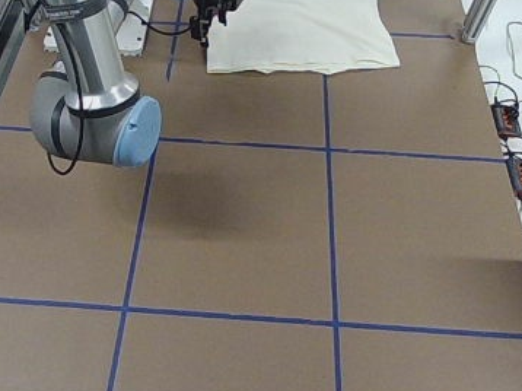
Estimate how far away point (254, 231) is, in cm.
111.5
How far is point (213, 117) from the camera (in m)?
1.290
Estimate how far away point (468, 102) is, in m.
1.315
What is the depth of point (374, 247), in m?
1.097
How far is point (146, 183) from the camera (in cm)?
118.7
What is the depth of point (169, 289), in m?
1.041
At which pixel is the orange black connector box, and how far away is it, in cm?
(505, 115), 138.1 cm
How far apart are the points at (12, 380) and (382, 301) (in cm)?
69.0
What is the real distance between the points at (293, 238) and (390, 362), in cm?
29.1
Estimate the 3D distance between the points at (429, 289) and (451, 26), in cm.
77.2
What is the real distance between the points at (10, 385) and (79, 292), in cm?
19.4
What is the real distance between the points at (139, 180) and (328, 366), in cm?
54.6
